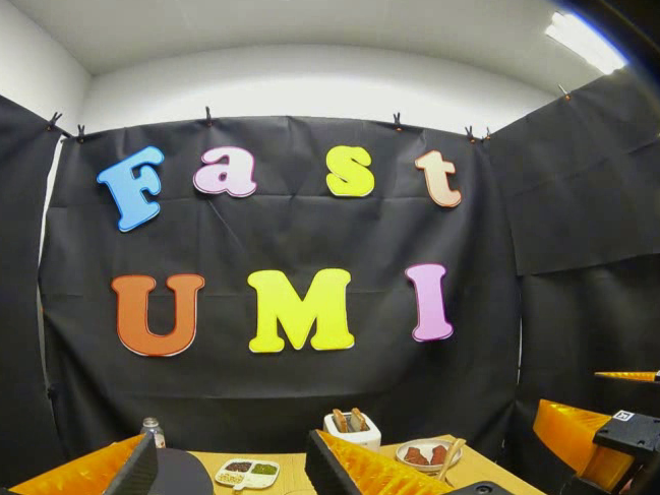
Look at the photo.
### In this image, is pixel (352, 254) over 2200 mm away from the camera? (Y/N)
N

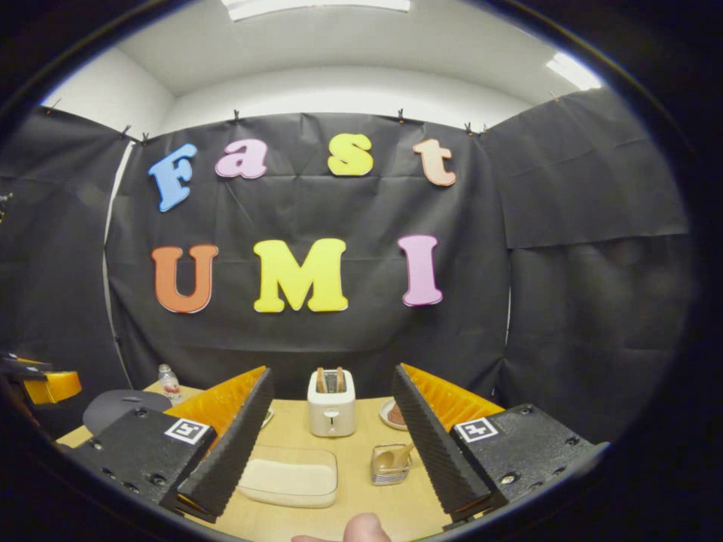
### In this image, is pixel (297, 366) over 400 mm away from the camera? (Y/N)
Y

